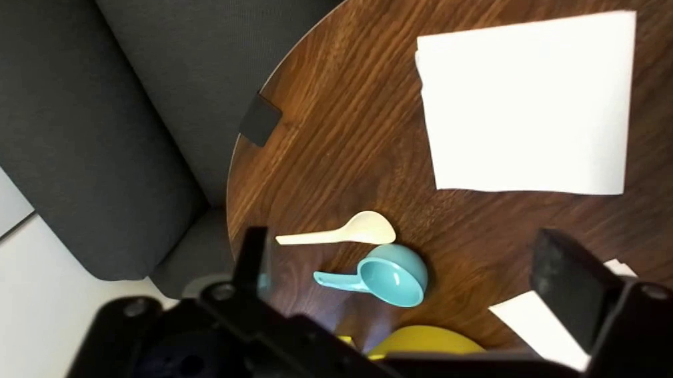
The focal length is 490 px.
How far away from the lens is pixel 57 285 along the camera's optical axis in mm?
1447

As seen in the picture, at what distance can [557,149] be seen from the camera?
0.329 m

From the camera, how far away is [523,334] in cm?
45.0

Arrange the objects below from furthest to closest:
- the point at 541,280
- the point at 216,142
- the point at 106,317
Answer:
1. the point at 216,142
2. the point at 541,280
3. the point at 106,317

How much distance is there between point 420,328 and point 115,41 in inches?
48.54

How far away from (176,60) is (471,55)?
3.674ft

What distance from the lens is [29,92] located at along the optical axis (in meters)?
1.173

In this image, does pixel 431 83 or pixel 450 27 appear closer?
pixel 450 27

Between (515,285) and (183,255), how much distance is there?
1338 mm

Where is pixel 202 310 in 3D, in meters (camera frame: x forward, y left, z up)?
(0.109, 0.030, -0.028)

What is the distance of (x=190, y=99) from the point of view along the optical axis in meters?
1.345

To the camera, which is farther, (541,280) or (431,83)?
(431,83)

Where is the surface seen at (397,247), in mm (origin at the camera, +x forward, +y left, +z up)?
(430, -53, -51)

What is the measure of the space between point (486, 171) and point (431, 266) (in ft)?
0.392

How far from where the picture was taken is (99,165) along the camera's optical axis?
1.319 m

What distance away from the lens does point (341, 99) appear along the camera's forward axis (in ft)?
1.222

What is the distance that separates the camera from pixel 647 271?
0.360 meters

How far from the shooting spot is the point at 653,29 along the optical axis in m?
0.269

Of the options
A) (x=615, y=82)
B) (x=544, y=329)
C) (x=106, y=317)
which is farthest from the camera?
(x=544, y=329)

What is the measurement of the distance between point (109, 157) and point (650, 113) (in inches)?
51.88

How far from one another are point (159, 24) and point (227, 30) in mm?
207

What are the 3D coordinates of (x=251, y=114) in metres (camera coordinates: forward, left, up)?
(0.419, 0.074, 0.065)
